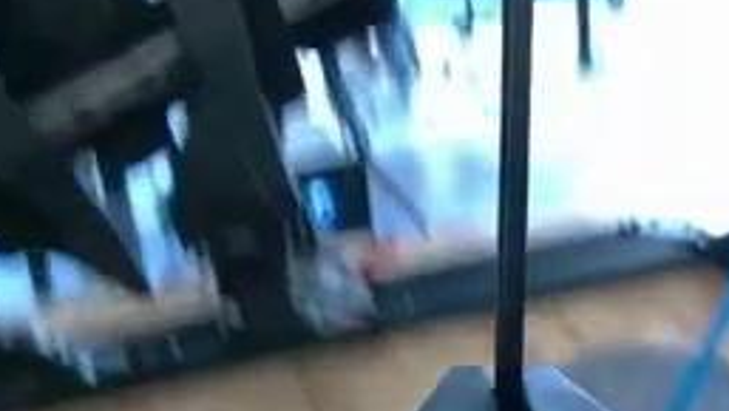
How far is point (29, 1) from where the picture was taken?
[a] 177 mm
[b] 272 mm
b
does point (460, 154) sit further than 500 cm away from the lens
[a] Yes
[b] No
b
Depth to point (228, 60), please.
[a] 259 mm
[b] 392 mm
a
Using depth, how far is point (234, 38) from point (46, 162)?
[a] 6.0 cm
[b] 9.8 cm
a
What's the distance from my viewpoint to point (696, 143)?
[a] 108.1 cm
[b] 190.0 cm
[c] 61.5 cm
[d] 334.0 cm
d
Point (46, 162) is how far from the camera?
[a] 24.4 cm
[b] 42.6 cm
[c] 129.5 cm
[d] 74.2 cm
a
